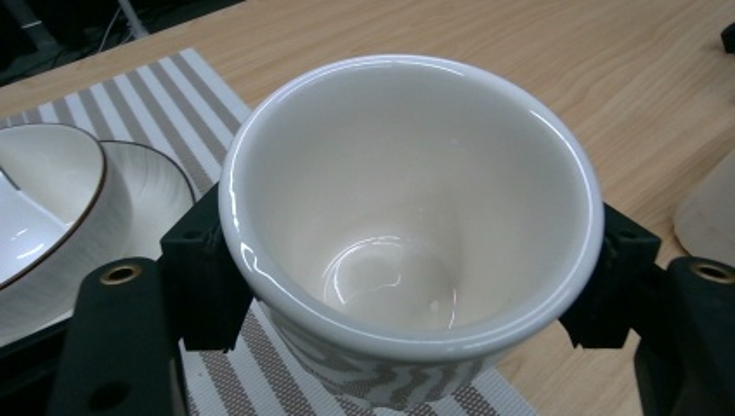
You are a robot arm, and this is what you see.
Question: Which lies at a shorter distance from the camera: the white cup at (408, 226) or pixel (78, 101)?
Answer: The white cup at (408, 226)

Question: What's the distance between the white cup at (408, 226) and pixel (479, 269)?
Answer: 32 mm

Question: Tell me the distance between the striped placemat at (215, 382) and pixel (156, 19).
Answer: 2108 mm

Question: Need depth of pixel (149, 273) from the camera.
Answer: 71 mm

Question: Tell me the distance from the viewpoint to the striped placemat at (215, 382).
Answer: 191 mm

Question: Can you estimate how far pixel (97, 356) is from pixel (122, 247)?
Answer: 165 mm

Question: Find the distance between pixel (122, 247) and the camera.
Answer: 193 mm

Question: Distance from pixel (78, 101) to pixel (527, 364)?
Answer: 419 mm

